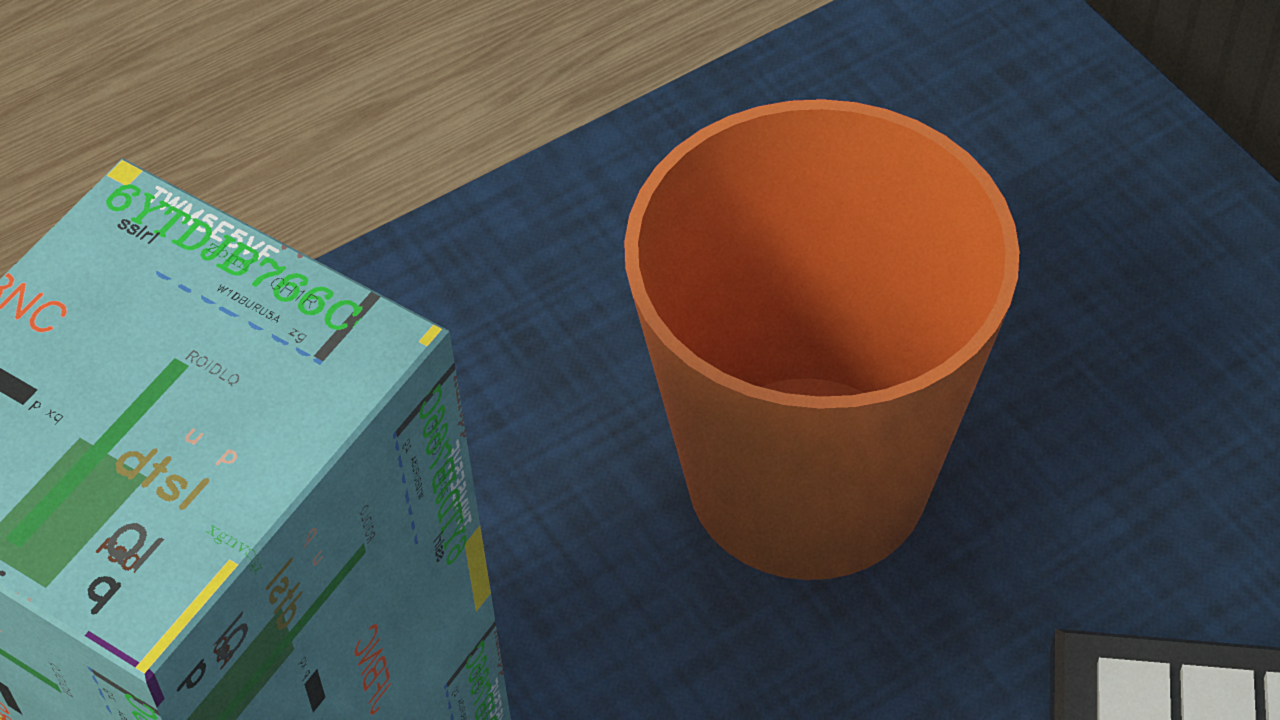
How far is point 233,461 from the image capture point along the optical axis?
35.3 centimetres

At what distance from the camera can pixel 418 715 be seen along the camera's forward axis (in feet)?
1.41

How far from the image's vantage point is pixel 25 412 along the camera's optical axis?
35.9 centimetres

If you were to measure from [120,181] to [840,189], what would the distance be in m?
0.21

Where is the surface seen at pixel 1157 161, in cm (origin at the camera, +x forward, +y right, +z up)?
(64.3, 14.4, 5.5)

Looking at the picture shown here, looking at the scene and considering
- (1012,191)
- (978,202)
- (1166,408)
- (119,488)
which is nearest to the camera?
(119,488)

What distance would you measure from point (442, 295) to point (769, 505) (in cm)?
13.2

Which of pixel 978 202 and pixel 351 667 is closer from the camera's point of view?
pixel 351 667

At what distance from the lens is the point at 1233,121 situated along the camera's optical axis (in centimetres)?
72.7

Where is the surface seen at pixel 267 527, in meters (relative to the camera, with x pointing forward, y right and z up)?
(0.346, -0.056, -0.025)

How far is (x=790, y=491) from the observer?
0.52m

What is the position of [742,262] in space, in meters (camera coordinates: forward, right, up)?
(0.563, 0.025, 0.024)

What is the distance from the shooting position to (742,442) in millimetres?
509

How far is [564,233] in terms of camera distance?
63.4 centimetres

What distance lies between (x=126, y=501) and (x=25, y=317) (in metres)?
0.04

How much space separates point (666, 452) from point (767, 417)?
0.10 m

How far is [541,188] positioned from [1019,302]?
13.5 cm

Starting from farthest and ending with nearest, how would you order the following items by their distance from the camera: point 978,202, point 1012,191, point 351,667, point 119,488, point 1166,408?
point 1012,191 > point 1166,408 > point 978,202 > point 351,667 > point 119,488

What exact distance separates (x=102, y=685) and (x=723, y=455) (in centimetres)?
20.3

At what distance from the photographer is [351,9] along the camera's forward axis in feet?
5.02

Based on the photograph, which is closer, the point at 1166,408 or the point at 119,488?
the point at 119,488

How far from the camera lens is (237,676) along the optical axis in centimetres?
35.7
